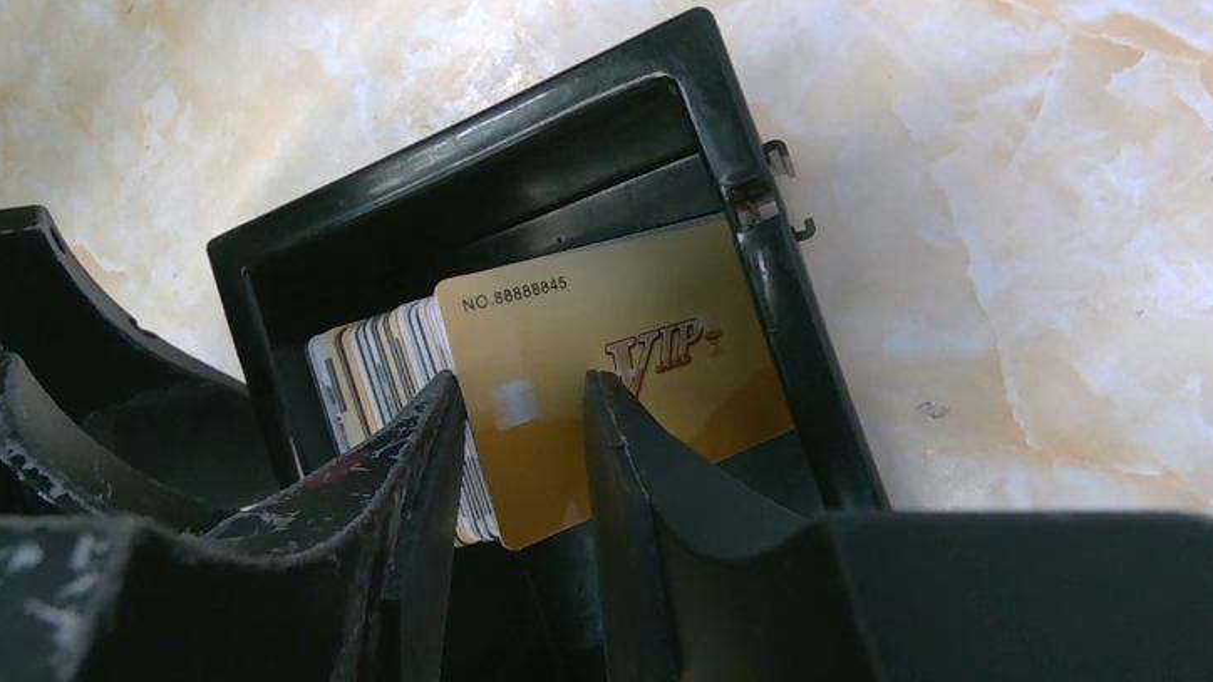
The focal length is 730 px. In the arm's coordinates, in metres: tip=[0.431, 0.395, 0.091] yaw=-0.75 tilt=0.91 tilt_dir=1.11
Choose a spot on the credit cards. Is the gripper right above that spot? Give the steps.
Credit cards: pixel (387, 357)
Where the gripper would land: (527, 384)
Error right in the picture ≈ -0.031 m
Error up in the picture ≈ 0.005 m
Picture right, in the arm's axes = (cos(yaw), sin(yaw)) = (cos(-0.75), sin(-0.75)) = (0.732, -0.682)
Picture up, in the arm's axes = (-sin(yaw), cos(yaw)) = (0.682, 0.732)
Move = error right × picture right + error up × picture up = -0.031 × (0.732, -0.682) + 0.005 × (0.682, 0.732) = (-0.019, 0.025) m
Target = tip + move = (0.431, 0.395) + (-0.019, 0.025) = (0.412, 0.420) m
Length of the move = √((-0.019)² + 0.025²) = 0.031 m
Lined up (within 0.02 m)? 0.031 ≥ 0.02, so no
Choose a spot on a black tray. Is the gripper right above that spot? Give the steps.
Black tray: pixel (473, 139)
Where the gripper would land: (527, 384)
Error right in the picture ≈ -0.009 m
Error up in the picture ≈ 0.049 m
Picture right, in the arm's axes = (cos(yaw), sin(yaw)) = (cos(-0.75), sin(-0.75)) = (0.732, -0.682)
Picture up, in the arm's axes = (-sin(yaw), cos(yaw)) = (0.682, 0.732)
Move = error right × picture right + error up × picture up = -0.009 × (0.732, -0.682) + 0.049 × (0.682, 0.732) = (0.027, 0.042) m
Target = tip + move = (0.431, 0.395) + (0.027, 0.042) = (0.458, 0.437) m
Length of the move = √(0.027² + 0.042²) = 0.050 m
Lined up (within 0.02 m)? 0.050 ≥ 0.02, so no
